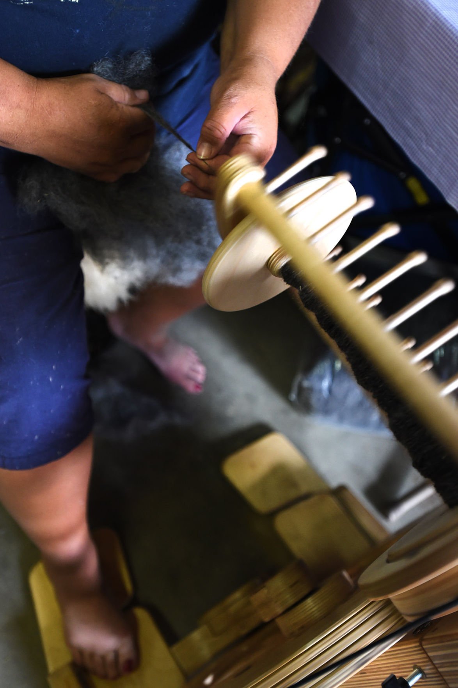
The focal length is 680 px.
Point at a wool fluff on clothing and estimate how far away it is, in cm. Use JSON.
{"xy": [127, 212], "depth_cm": 70.1}
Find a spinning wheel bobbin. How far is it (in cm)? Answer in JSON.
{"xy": [260, 250], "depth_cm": 52.8}
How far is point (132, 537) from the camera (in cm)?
90.7
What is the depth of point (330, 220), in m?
0.537
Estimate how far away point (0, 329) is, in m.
0.617
